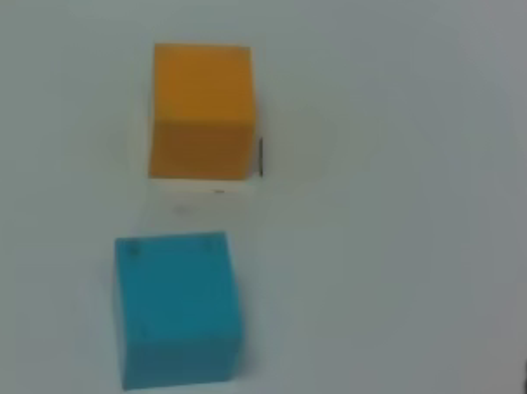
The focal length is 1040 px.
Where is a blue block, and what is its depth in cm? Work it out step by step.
Pixel: (174, 282)
Edges: (174, 237), (184, 384)
Apparent size = √((184 − 174)² + (384 − 237)²) = 147 px
Actual size ≈ 5.2 cm
Depth = focal length × actual size ÷ apparent size = 1040 × 5.2 ÷ 147 = 36.8 cm
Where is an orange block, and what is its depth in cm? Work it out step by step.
Pixel: (202, 136)
Edges: (201, 177), (206, 45)
Apparent size = √((206 − 201)² + (177 − 45)²) = 132 px
Actual size ≈ 5.4 cm
Depth = focal length × actual size ÷ apparent size = 1040 × 5.4 ÷ 132 = 42.5 cm
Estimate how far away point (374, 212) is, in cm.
42.9
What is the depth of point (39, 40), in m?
0.49
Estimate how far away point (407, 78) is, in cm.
47.6
